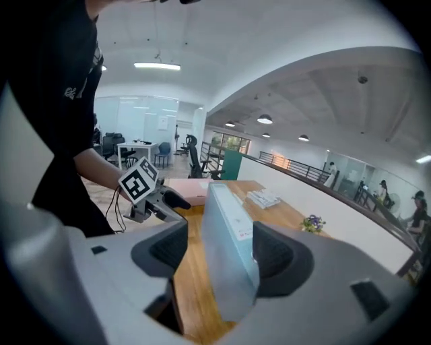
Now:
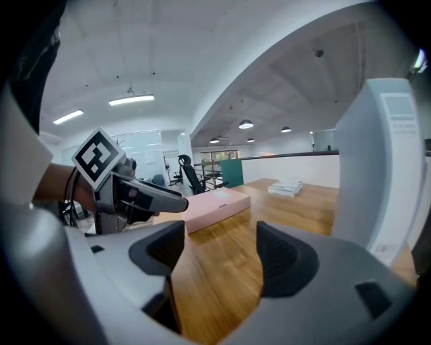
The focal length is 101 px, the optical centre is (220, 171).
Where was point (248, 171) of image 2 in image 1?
[244, 169]
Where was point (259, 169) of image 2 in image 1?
[253, 171]
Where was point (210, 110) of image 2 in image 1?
[232, 96]
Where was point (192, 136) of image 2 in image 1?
[210, 114]
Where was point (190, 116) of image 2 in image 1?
[213, 94]
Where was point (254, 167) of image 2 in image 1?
[251, 168]
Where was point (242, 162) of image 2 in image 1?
[243, 158]
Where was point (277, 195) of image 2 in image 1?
[251, 201]
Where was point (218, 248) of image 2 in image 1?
hidden
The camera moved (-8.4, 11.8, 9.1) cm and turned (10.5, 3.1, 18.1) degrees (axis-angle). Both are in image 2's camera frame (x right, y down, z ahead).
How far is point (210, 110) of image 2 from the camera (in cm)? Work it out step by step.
In image 1: (232, 96)
Lens distortion: too large to triangulate
Depth ≈ 204.9 cm
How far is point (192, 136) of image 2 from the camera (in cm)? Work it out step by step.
In image 1: (210, 114)
Lens distortion: too large to triangulate
Depth ≈ 384.9 cm
